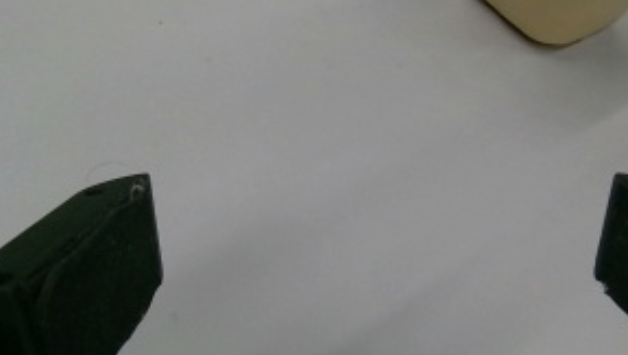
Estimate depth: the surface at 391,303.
183 millimeters

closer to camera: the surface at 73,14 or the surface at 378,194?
The surface at 378,194

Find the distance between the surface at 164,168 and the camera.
214 millimeters

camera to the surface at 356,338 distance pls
174 millimeters

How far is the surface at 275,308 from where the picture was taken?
179 millimeters

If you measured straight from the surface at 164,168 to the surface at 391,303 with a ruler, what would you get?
114 millimeters

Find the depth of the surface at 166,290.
181 millimeters

